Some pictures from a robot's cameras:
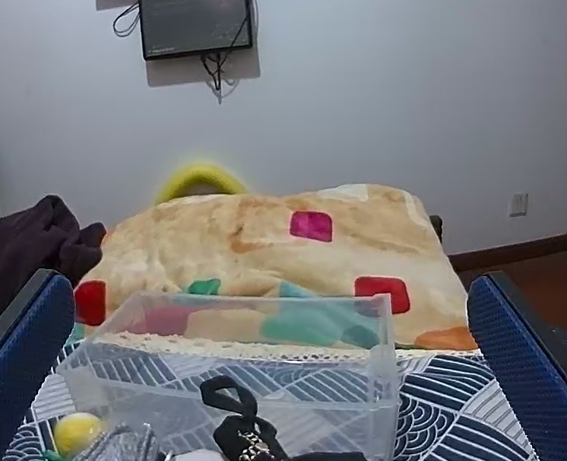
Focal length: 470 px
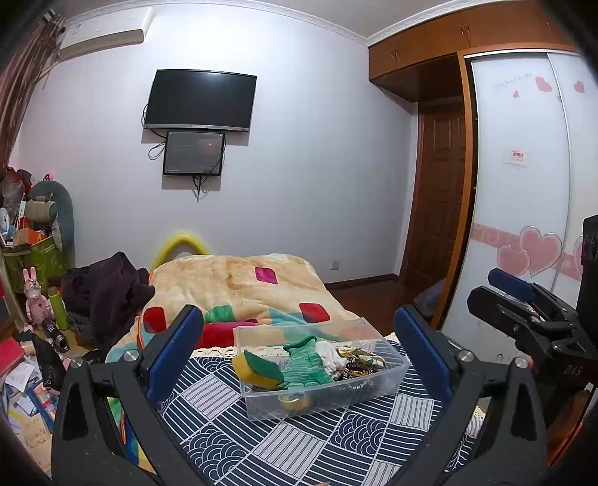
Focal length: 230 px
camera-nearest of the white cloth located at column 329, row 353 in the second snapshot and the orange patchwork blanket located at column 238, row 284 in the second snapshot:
white cloth
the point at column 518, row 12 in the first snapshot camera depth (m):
1.544
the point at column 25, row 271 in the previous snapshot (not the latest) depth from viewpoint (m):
0.818
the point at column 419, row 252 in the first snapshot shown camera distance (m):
0.890
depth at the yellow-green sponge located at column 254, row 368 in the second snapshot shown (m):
0.250
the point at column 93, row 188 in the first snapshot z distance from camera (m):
1.763
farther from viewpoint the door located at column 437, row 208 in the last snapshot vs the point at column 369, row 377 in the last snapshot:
door located at column 437, row 208 in the last snapshot
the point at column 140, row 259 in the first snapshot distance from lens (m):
0.899
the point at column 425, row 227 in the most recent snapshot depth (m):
2.066
